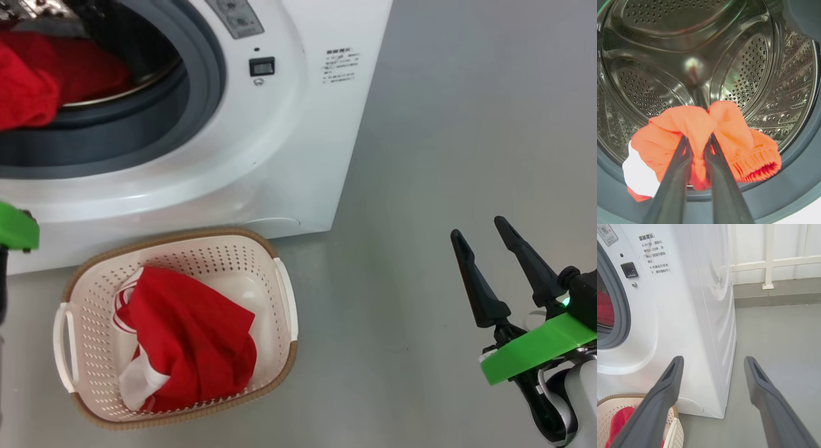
- camera depth of the surface at (819, 176): 177 millimetres
- camera-to-surface at (796, 204) distance: 188 millimetres
- real distance the surface at (819, 176) to the surface at (599, 170): 254 millimetres
- the surface at (599, 170) depth from viewpoint: 170 millimetres
- dist the surface at (778, 187) to the surface at (796, 204): 31 millimetres
- farther from camera (the surface at (778, 187) vs the surface at (819, 144)): the surface at (778, 187)
- range to the surface at (818, 208): 187 millimetres
- the surface at (788, 198) camera distance: 199 millimetres
